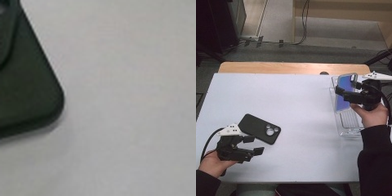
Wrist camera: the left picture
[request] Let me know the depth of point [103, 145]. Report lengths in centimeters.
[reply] 18.5
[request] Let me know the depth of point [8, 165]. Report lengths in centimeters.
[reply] 16.4
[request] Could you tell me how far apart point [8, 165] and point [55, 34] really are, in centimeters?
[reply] 7.2
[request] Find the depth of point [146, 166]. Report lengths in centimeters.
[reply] 18.7
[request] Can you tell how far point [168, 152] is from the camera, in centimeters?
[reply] 19.6
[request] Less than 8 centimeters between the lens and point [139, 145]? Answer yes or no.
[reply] no
